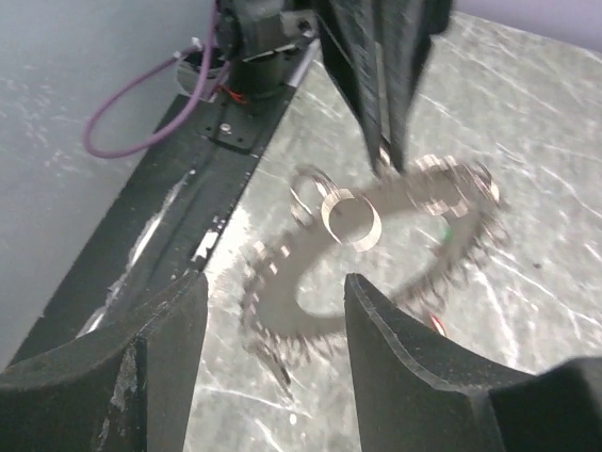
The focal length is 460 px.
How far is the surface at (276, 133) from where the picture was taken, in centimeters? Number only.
55
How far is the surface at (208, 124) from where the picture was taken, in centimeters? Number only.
54
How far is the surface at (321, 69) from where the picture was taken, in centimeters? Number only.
60
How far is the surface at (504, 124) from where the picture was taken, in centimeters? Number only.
57
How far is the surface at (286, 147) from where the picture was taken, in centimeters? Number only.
54
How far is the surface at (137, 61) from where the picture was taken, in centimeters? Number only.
58
